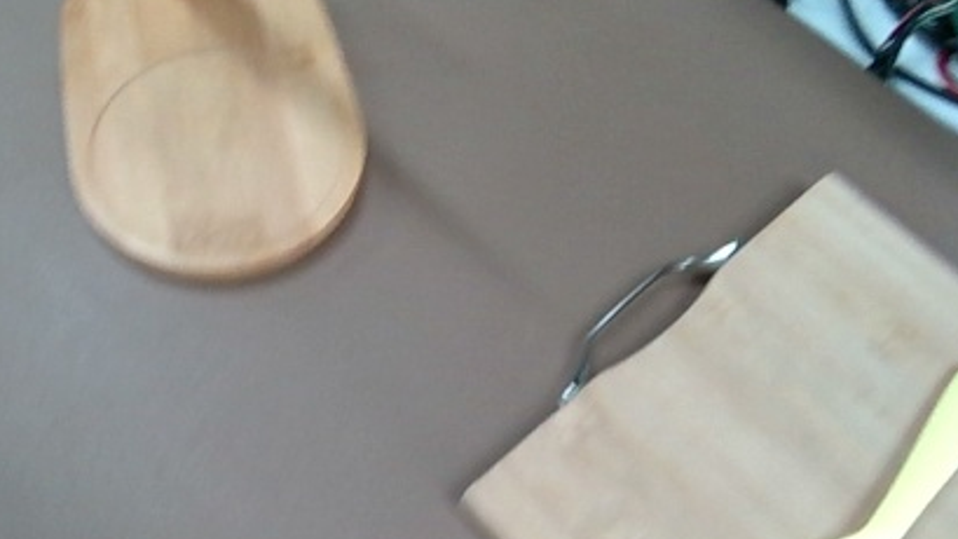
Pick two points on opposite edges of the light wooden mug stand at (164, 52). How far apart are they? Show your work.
Physical size ≈ 13.9 cm
Edges: (62, 52), (340, 52)
Size in pixels = 340 - 62 = 278 px
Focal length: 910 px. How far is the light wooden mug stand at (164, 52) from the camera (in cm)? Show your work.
Depth = focal length × physical size / size in pixels = 910 × 13.9 / 278 = 45.5 cm
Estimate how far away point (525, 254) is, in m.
0.418
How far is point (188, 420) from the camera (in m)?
0.382
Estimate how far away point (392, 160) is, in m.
0.436
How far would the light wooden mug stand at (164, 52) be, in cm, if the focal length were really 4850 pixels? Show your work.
Depth = focal length × physical size / size in pixels = 4850 × 13.9 / 278 = 242.5 cm
